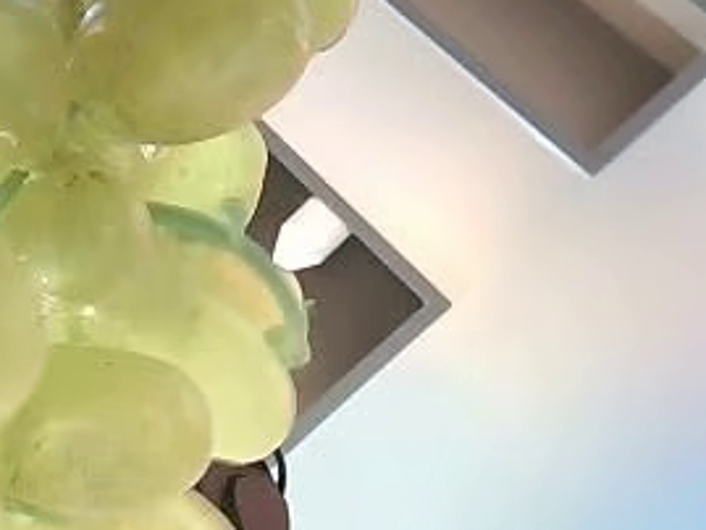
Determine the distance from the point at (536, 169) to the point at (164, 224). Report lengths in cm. ~124.8 centimeters
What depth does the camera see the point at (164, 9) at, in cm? 10.5 centimeters from the camera.
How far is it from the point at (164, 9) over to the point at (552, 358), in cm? They're about 123.4 centimeters apart.
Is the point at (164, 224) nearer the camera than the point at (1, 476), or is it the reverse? That's the point at (1, 476).
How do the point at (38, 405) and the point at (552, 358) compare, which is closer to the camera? The point at (38, 405) is closest.
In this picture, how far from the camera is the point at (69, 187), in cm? The depth is 9.5 centimeters.
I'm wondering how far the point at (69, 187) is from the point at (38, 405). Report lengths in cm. approx 2.6 centimeters
